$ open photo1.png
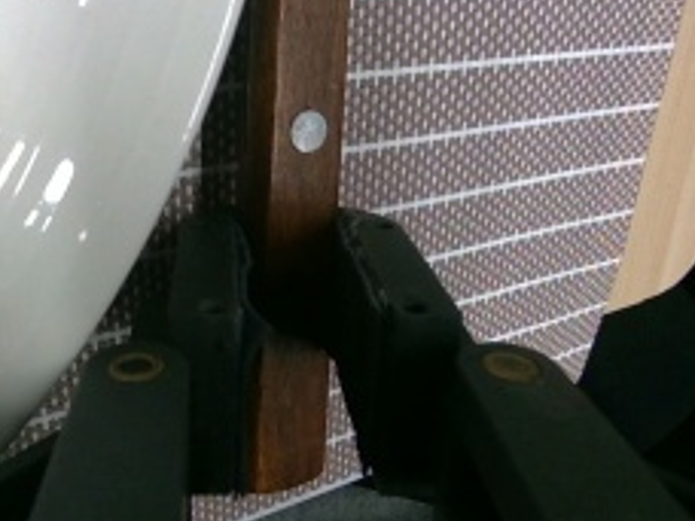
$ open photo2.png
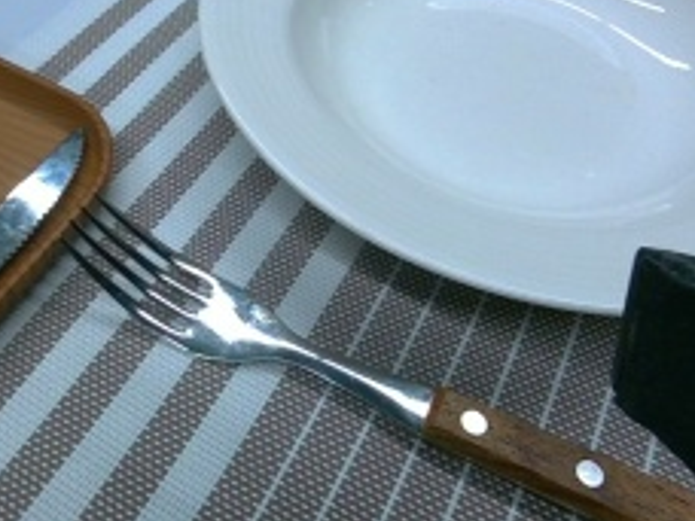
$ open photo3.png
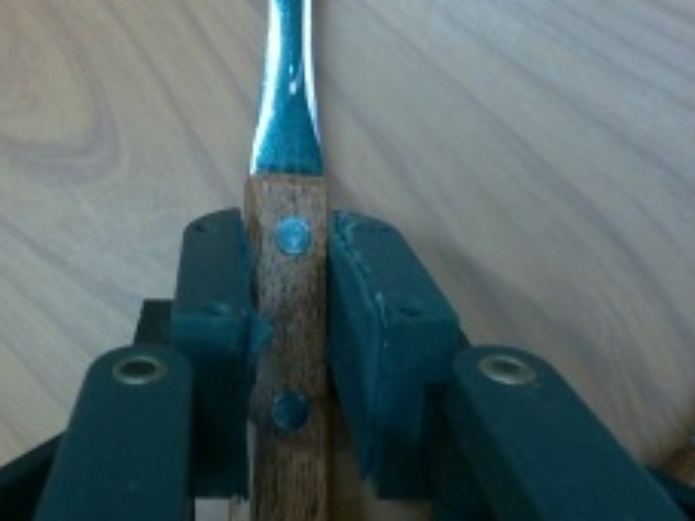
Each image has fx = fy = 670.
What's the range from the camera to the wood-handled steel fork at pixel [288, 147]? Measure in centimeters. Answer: Maybe 9.6 cm.
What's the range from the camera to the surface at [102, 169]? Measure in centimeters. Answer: Around 12.6 cm.
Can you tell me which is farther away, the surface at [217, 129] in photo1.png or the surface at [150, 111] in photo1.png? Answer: The surface at [217, 129] in photo1.png is farther.
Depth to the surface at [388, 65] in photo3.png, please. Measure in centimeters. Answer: Depth: 12.0 cm.
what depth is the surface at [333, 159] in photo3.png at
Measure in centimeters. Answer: Roughly 11.3 cm from the viewpoint.
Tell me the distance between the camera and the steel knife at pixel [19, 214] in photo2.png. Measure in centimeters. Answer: Looks like 17.9 cm.
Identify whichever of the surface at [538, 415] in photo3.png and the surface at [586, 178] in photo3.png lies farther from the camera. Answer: The more distant is the surface at [586, 178] in photo3.png.
